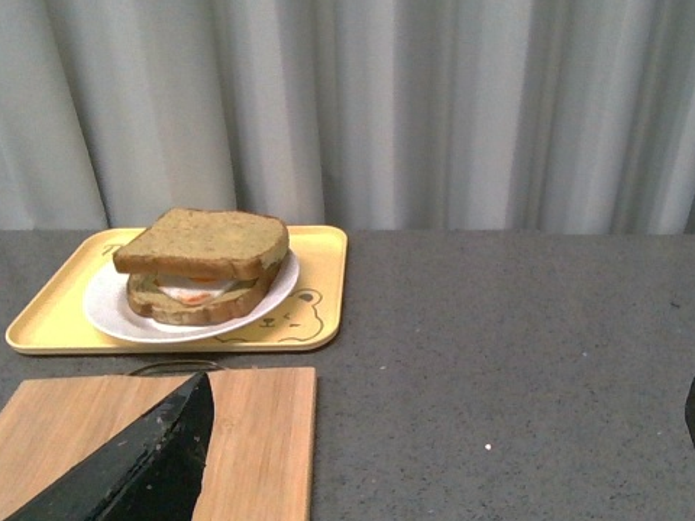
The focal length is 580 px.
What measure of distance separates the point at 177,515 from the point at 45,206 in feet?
2.459

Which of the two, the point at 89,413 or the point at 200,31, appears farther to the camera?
the point at 200,31

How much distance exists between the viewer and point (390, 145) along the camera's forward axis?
68.2cm

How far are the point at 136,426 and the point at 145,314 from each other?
0.487 m

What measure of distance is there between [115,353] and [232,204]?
26.2 cm

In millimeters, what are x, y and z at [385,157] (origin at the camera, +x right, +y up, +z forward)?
(47, 124, 692)

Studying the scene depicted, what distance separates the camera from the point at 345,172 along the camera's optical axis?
0.733 metres

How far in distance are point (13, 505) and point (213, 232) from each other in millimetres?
272

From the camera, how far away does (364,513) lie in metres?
0.381

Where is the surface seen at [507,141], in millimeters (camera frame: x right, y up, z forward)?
(188, 140, 665)

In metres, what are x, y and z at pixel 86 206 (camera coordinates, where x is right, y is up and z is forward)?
(-0.327, 0.068, 0.746)

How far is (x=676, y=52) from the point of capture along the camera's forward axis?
24.36 inches

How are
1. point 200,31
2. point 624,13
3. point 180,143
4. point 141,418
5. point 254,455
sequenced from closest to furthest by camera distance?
1. point 141,418
2. point 254,455
3. point 624,13
4. point 200,31
5. point 180,143

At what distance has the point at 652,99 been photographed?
2.122 feet

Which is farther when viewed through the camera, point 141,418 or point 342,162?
point 342,162

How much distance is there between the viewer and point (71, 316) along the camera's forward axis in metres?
0.600

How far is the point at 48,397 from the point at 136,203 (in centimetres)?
31.8

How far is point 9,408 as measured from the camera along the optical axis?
0.470m

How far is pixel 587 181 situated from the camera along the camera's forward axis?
0.685 meters

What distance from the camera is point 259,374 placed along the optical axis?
486mm

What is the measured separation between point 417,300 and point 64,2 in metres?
0.492

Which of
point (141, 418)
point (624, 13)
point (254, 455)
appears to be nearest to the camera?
point (141, 418)

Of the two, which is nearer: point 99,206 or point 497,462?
point 497,462
